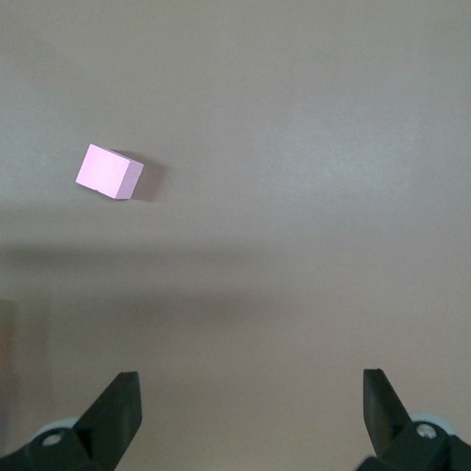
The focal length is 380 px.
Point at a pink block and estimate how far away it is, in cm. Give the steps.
Pixel: (111, 174)
Endpoints: (101, 193), (118, 153)
Apparent size = √((118 - 101)² + (193 - 153)²) = 43 px
Actual size ≈ 6.2 cm
Distance from the camera = focal length × actual size / apparent size = 380 × 6.2 / 43 = 54.8 cm
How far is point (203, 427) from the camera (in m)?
0.649
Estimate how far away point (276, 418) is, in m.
0.646
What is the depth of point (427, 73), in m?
0.578
